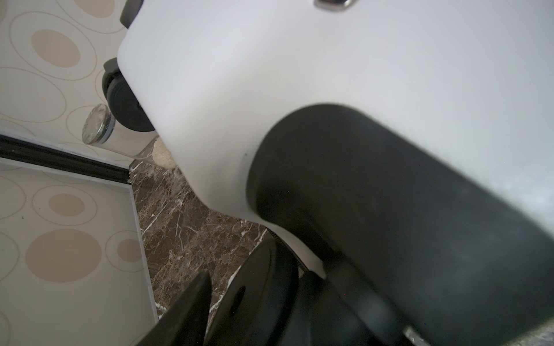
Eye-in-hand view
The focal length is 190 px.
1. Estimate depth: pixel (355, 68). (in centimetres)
4.7cm
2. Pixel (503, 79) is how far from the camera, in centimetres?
3.6cm
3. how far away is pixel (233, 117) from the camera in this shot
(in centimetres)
6.6cm
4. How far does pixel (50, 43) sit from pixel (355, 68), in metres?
0.539m
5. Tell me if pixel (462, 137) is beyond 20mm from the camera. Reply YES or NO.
YES
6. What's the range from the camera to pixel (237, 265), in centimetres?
30.8cm
